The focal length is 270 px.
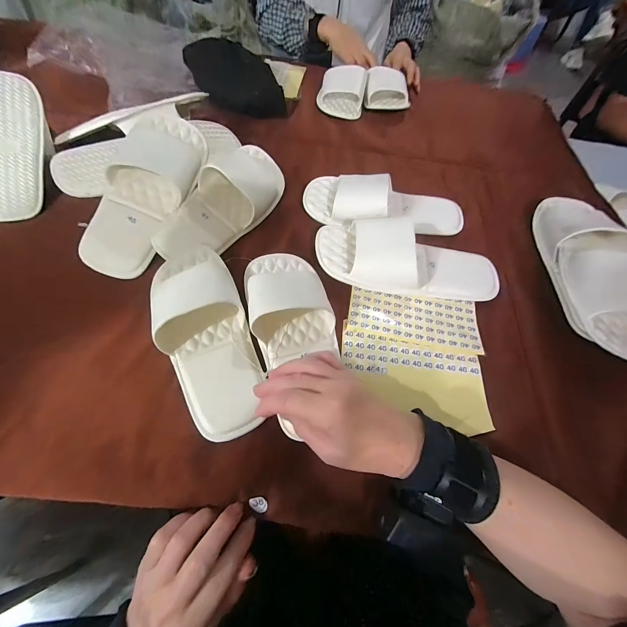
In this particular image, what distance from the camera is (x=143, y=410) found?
0.925ft

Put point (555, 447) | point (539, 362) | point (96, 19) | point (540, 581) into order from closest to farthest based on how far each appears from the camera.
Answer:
point (540, 581), point (555, 447), point (539, 362), point (96, 19)

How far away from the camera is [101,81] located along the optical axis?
545 millimetres

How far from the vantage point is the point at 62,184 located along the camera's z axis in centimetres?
35.4

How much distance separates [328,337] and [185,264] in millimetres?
203

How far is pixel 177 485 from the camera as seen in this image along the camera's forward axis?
0.252m

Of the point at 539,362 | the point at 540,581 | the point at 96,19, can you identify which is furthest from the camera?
the point at 96,19

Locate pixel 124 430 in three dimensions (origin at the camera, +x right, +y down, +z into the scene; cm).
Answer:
(-18.8, 11.6, 27.3)

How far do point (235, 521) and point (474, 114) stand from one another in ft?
2.910

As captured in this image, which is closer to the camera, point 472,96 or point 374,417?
point 374,417

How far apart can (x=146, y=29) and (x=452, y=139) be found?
2.514ft

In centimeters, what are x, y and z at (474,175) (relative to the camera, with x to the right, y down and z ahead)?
(31.3, -26.7, 53.1)

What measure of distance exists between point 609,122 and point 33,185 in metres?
1.892

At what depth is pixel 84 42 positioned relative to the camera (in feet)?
1.720

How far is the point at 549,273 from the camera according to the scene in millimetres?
423

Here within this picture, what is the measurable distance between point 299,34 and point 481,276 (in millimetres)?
772

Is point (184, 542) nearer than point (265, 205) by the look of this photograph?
Yes

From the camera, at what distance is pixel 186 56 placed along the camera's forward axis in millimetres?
577

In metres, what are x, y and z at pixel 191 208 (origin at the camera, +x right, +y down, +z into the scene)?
(-0.169, -0.145, 0.380)

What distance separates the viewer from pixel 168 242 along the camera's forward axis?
359 mm

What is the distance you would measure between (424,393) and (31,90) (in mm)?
714

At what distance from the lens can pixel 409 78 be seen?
0.659 meters
